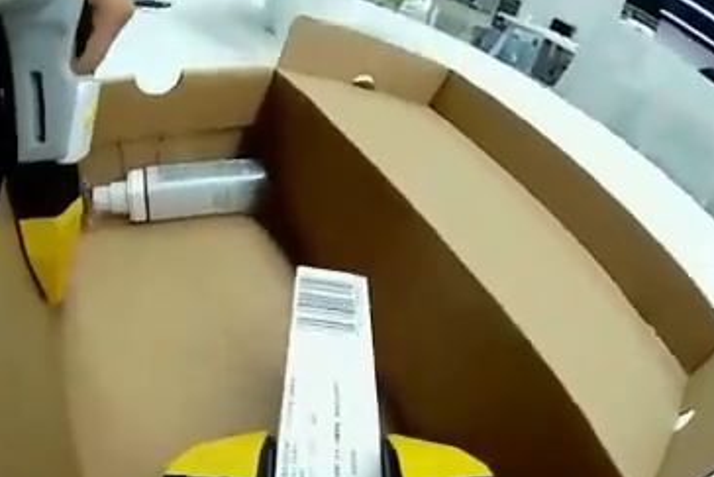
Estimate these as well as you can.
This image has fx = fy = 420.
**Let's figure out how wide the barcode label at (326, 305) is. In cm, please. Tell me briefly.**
I'd say 2.1 cm.

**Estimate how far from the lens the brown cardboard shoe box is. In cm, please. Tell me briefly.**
Close to 13.3 cm.

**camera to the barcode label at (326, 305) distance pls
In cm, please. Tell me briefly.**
About 14.0 cm.

